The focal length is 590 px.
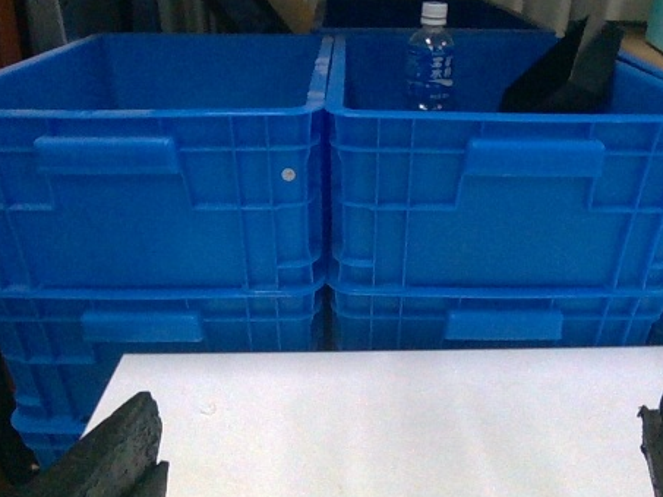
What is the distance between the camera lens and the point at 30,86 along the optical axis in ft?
1.950

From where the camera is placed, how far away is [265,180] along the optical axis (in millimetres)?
460

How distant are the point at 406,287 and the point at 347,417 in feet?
0.415

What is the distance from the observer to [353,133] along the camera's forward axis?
447 mm

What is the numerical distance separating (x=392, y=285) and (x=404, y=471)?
164 millimetres

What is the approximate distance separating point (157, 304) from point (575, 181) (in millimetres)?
360

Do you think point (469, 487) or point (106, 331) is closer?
point (469, 487)

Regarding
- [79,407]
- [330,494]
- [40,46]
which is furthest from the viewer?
[40,46]

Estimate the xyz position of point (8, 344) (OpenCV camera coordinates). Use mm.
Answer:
(-297, 89, 551)

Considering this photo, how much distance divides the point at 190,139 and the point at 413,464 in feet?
0.928

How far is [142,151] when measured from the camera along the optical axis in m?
0.436

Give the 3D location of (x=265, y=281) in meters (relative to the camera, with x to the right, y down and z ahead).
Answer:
(-0.055, 0.028, 0.504)

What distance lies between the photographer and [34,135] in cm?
44.6

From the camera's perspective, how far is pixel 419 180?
46.4cm

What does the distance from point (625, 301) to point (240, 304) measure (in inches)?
13.34

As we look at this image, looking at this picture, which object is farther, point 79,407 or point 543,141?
point 79,407

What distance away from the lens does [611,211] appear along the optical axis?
46.9 cm

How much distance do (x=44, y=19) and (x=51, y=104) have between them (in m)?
0.140

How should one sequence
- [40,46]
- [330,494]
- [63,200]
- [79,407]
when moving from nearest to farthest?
[330,494], [63,200], [79,407], [40,46]

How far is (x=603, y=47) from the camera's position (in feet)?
2.039

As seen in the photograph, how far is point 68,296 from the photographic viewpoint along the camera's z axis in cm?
50.5

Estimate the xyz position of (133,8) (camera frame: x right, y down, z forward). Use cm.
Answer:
(-33.9, -41.5, 105.8)

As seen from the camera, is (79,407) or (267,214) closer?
(267,214)
